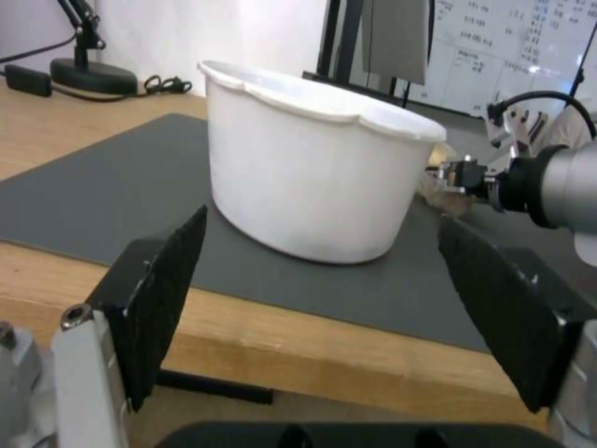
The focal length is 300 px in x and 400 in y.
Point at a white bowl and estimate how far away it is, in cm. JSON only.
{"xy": [310, 168], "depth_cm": 21.0}
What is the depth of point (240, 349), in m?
0.190
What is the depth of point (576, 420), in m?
0.074
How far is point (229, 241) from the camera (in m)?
0.254
